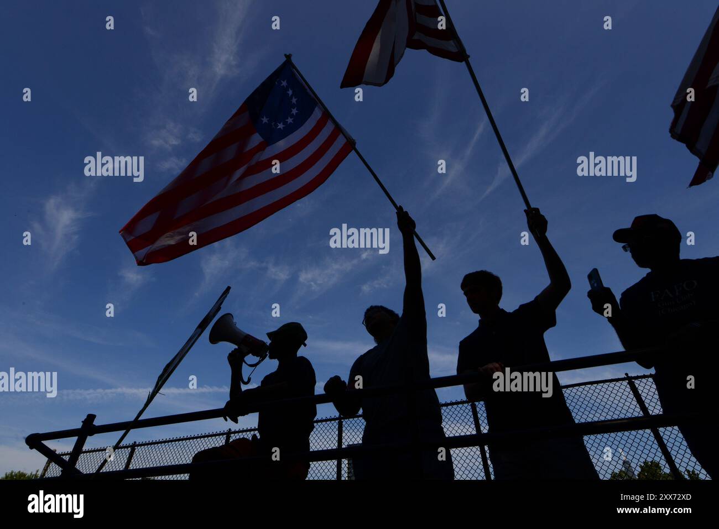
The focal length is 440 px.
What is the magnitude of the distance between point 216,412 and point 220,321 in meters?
2.35

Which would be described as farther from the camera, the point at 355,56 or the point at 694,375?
the point at 355,56

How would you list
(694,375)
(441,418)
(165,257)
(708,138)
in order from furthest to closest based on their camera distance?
(165,257) > (708,138) > (441,418) > (694,375)

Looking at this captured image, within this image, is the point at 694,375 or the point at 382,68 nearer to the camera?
the point at 694,375

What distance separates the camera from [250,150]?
547 centimetres

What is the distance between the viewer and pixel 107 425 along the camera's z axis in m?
3.76

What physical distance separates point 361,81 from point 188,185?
239cm

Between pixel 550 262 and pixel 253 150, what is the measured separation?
148 inches

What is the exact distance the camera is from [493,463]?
2.99 meters

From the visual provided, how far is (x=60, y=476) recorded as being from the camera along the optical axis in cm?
355

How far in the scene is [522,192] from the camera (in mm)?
3850

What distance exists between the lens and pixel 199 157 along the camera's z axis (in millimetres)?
5395

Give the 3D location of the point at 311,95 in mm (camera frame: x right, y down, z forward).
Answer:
(-630, -2221, 5797)

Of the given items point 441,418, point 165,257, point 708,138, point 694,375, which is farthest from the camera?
point 165,257

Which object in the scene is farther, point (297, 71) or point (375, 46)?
point (297, 71)

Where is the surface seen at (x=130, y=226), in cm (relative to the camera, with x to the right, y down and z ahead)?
(-264, -44, 509)

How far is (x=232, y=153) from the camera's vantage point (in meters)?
5.45

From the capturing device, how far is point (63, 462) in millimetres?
3760

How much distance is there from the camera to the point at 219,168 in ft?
17.6

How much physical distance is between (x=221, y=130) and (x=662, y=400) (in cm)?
528

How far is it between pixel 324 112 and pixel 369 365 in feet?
11.3

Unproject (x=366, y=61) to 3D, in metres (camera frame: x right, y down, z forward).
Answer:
(0.07, -2.09, 4.53)
